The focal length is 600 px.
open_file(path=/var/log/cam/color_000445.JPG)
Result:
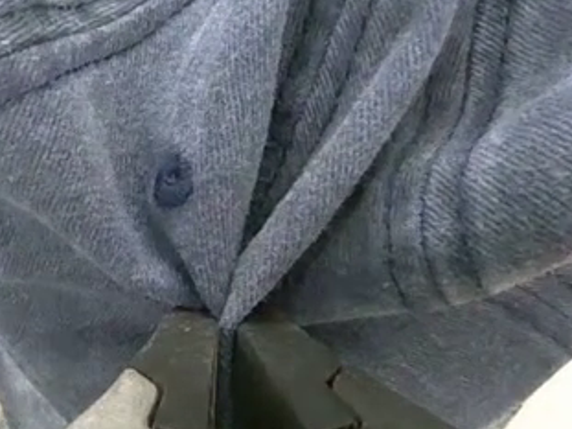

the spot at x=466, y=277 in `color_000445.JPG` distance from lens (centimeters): 10.9
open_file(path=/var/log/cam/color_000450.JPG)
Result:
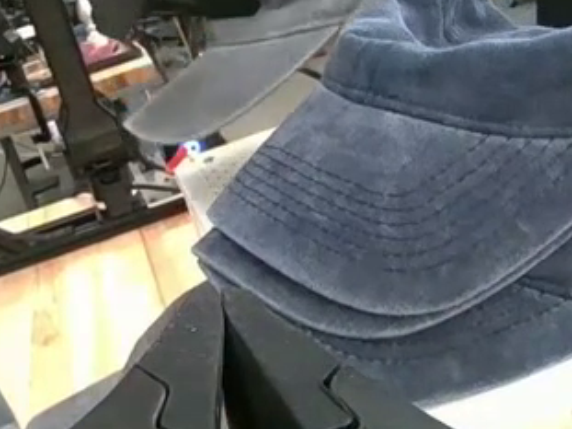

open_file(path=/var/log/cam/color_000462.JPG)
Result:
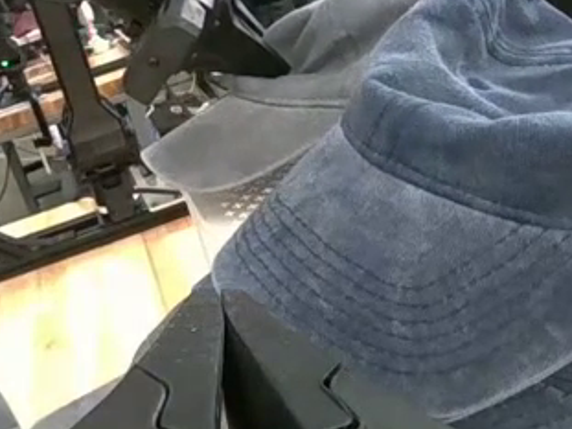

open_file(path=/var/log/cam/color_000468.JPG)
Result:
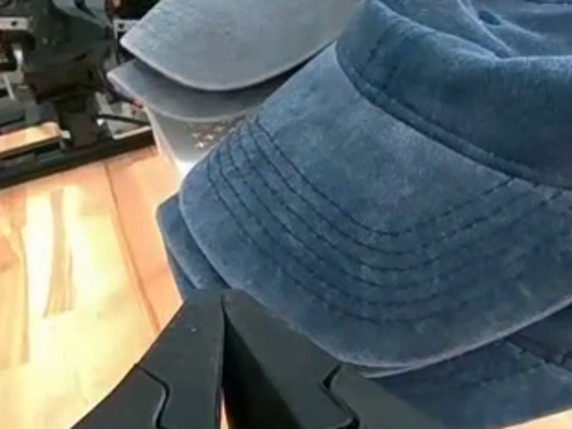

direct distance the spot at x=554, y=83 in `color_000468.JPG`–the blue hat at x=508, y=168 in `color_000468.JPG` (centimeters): 2.6
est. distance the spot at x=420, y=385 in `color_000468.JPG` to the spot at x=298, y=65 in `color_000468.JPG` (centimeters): 19.0
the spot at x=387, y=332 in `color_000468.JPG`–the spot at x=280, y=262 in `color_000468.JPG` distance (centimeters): 3.8
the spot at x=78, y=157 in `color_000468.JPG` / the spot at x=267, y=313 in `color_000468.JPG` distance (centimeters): 69.1
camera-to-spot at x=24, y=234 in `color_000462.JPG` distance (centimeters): 82.1
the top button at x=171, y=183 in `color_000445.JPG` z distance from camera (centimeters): 10.9
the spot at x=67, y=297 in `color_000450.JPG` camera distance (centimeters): 64.3
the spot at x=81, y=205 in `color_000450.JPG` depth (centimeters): 83.1
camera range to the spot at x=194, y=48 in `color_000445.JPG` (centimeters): 11.3
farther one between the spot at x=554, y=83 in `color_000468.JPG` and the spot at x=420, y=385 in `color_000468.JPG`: spot at x=420, y=385 in `color_000468.JPG`
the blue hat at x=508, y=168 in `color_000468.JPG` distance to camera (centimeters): 18.6
